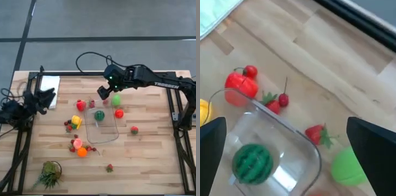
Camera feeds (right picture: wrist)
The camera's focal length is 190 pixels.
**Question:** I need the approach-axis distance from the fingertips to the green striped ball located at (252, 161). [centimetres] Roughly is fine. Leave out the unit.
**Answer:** 12

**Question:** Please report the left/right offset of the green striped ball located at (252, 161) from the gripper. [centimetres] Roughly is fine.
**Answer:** 4 left

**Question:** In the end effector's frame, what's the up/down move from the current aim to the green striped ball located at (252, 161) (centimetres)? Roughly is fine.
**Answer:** 13 down

